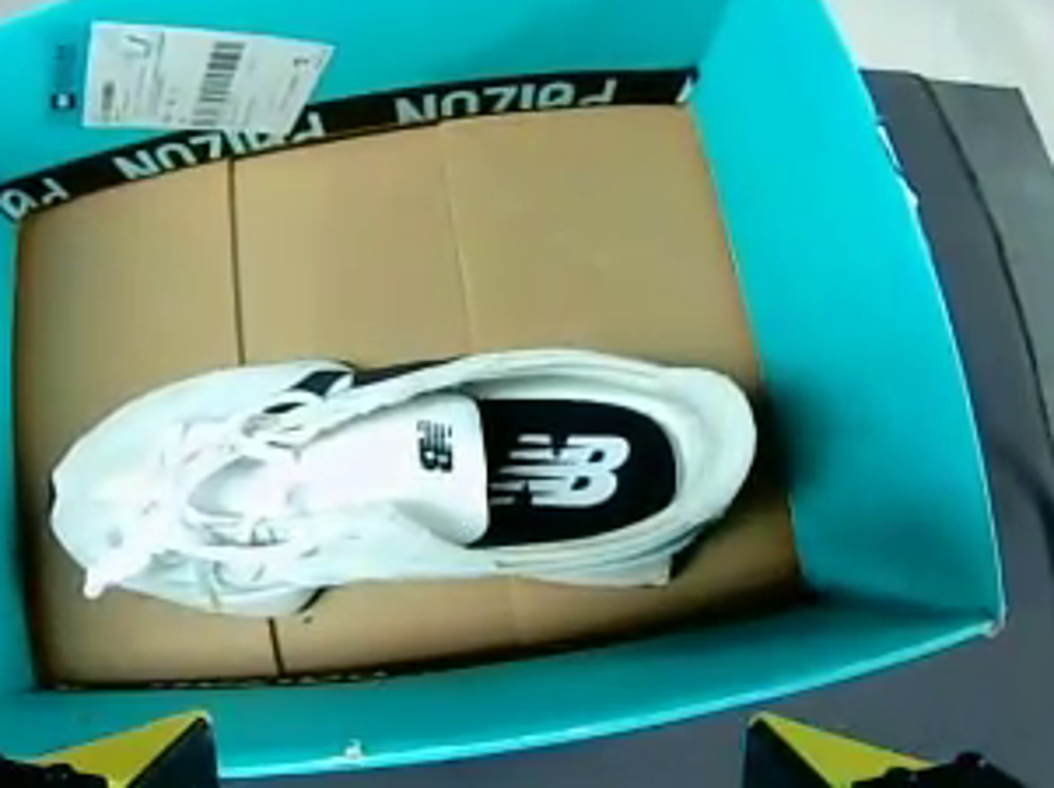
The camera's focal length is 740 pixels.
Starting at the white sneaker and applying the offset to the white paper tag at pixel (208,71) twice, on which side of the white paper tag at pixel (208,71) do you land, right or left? left
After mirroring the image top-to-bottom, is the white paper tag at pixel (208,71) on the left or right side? left
